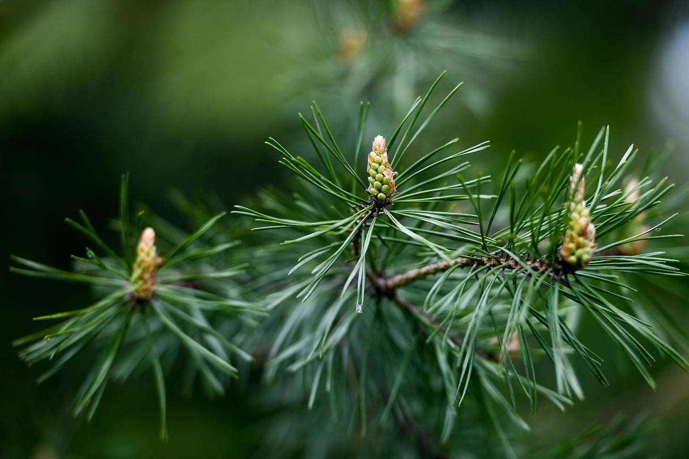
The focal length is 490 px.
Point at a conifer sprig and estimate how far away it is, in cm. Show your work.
Position in the image: (139, 312)
Edge pixels: (14, 342), (257, 305)
Span in the image = √((257 − 14)² + (342 − 305)²) = 246 px
Actual span ≈ 8.9 cm
Distance = focal length × actual span / span in the image = 490 × 8.9 / 246 = 17.7 cm
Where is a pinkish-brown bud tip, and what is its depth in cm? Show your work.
Position in the image: (145, 266)
Edge pixels: (142, 299), (150, 227)
Span in the image = √((150 − 142)² + (299 − 227)²) = 72 px
Actual span ≈ 2.6 cm
Distance = focal length × actual span / span in the image = 490 × 2.6 / 72 = 17.7 cm
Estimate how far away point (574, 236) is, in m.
0.136
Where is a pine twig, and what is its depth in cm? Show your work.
Position in the image: (418, 312)
Edge pixels: (366, 274), (495, 361)
Span in the image = √((495 − 366)² + (361 − 274)²) = 156 px
Actual span ≈ 5.7 cm
Distance = focal length × actual span / span in the image = 490 × 5.7 / 156 = 17.9 cm
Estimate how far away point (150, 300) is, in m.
0.173
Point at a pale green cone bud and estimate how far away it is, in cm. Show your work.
Position in the image: (578, 225)
Edge pixels: (578, 163), (578, 268)
Span in the image = 268 − 163 = 105 px
Actual span ≈ 2.9 cm
Distance = focal length × actual span / span in the image = 490 × 2.9 / 105 = 13.5 cm
